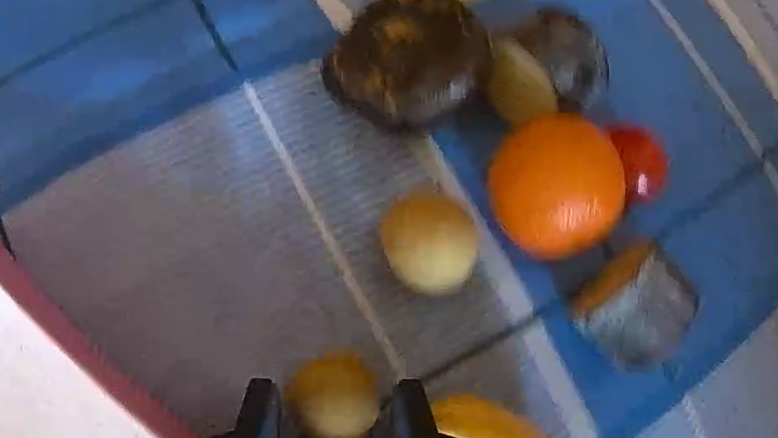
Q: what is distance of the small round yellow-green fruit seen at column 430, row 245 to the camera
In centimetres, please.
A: 13.4 cm
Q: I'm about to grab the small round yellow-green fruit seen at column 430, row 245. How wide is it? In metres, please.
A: 0.028 m
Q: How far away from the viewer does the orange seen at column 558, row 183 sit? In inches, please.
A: 4.9 in
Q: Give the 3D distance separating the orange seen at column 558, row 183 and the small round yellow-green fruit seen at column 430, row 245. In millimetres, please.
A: 37 mm
